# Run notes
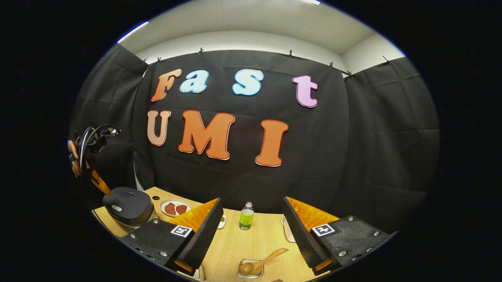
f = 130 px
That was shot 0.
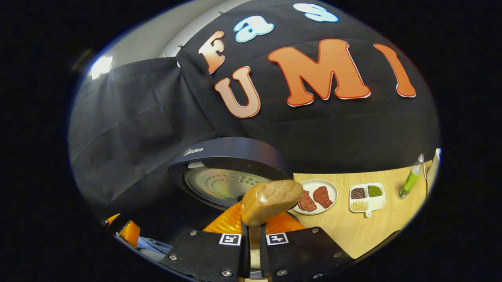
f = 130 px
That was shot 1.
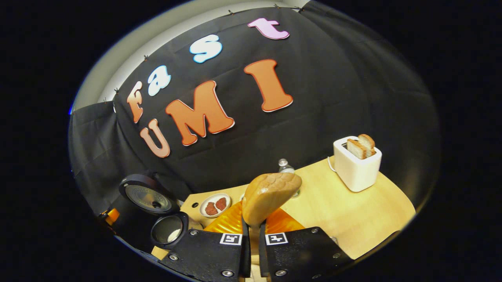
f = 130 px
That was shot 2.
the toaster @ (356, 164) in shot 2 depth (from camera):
0.281 m
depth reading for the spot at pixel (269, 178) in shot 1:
0.135 m
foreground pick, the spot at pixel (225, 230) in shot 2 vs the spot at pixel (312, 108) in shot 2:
The spot at pixel (225, 230) in shot 2
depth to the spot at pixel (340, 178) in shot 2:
0.429 m
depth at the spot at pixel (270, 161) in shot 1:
0.128 m
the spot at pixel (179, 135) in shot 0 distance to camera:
0.736 m
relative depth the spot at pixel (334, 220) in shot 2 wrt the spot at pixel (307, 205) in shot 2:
-0.132 m
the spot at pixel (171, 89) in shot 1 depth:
0.690 m
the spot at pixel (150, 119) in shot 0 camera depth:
0.719 m
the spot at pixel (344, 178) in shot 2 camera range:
0.381 m
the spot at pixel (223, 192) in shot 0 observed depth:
0.748 m
